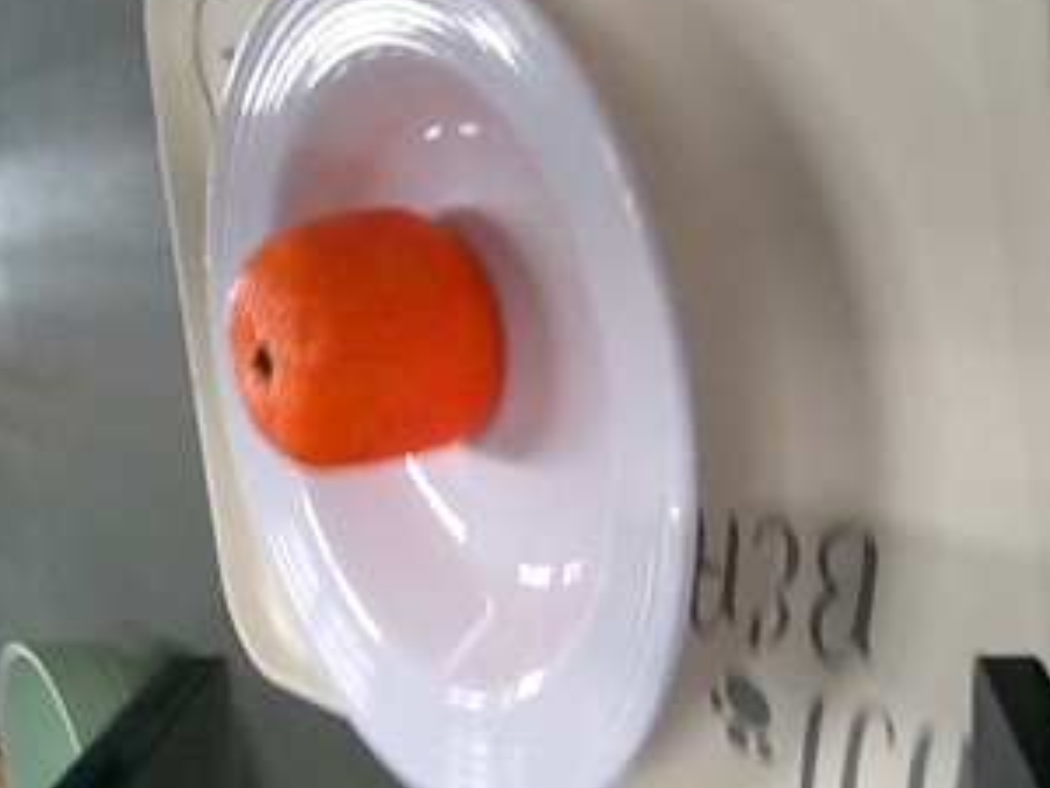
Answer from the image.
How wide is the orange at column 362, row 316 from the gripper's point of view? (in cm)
7 cm
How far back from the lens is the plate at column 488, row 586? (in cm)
37 cm
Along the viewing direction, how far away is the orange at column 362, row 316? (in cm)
33 cm
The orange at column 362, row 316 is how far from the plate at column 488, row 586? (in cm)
9 cm
